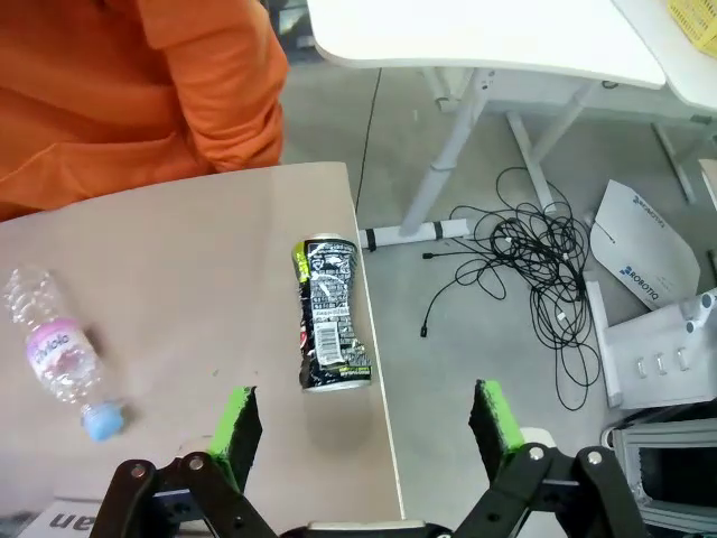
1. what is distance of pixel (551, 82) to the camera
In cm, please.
approximately 146.1 centimeters
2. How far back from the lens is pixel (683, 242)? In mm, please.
approximately 1376 millimeters
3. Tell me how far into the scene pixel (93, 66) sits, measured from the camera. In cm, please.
approximately 23.3 centimeters
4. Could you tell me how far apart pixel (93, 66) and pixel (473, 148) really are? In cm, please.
approximately 142.7 centimeters
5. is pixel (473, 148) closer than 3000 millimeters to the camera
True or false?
true
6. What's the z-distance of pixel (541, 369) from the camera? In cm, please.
approximately 120.7 centimeters
